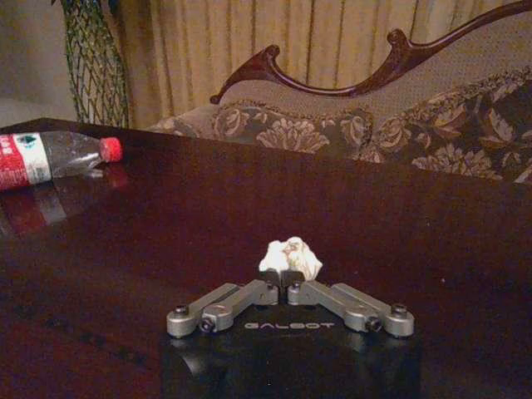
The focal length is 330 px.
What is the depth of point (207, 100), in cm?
240.3
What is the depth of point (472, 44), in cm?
127.2
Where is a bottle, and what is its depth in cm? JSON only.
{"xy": [34, 158], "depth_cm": 36.7}
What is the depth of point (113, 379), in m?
0.182
